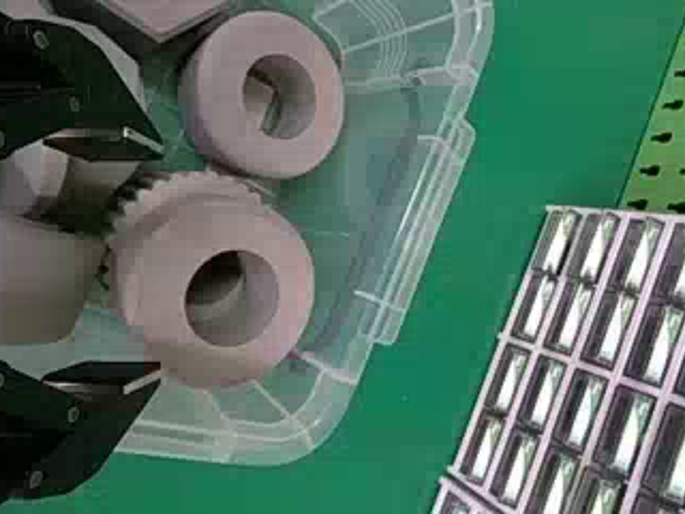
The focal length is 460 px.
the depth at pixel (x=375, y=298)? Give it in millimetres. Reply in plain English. It's roughly 243 mm from the lens.
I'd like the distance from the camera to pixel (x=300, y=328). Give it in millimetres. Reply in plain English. Pixel (x=300, y=328) sits about 259 mm away.
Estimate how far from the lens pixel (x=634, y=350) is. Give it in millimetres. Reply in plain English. 413 mm or so.
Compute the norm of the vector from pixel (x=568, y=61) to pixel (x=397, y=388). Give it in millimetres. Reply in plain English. I'd say 416 mm.
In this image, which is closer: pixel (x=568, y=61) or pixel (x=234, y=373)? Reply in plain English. It looks like pixel (x=234, y=373) is nearer.
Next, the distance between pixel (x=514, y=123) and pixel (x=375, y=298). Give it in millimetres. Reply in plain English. It comes to 338 mm.
